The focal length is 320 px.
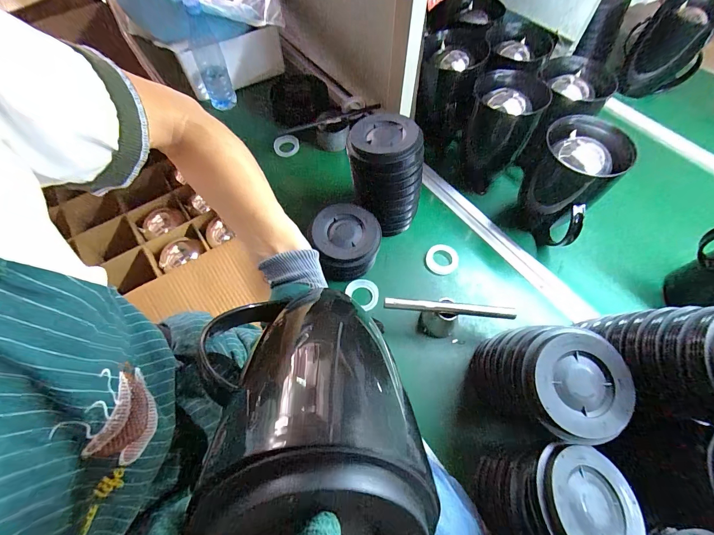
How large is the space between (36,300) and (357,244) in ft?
1.30

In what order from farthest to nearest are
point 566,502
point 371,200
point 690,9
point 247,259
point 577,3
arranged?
point 577,3
point 690,9
point 247,259
point 371,200
point 566,502

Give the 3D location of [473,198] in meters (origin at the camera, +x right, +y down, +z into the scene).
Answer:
(0.270, -0.160, 0.749)

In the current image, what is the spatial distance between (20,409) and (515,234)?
2.362 feet

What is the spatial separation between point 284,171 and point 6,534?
2.684 ft

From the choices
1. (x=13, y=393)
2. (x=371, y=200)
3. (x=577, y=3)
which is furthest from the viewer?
(x=577, y=3)

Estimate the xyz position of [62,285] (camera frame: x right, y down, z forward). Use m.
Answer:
(-0.178, 0.011, 0.196)

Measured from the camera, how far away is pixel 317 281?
0.33 meters

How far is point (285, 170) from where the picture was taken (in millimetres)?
889

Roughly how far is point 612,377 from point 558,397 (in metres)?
0.07

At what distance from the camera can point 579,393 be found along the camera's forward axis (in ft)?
1.18

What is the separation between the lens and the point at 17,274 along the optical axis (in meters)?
0.17

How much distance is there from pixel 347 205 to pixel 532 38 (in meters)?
0.61

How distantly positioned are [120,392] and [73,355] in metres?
0.06

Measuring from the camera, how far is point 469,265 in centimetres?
61.1

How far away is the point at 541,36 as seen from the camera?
765 millimetres

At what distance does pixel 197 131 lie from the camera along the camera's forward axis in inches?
12.82

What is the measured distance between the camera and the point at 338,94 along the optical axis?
0.83 meters

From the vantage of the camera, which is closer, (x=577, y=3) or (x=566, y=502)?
(x=566, y=502)

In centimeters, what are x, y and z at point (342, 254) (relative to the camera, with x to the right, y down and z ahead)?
(-2.3, -2.0, 52.7)

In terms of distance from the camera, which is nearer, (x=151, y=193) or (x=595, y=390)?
(x=595, y=390)

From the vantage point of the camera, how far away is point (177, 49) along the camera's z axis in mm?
743

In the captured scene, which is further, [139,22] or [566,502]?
[139,22]
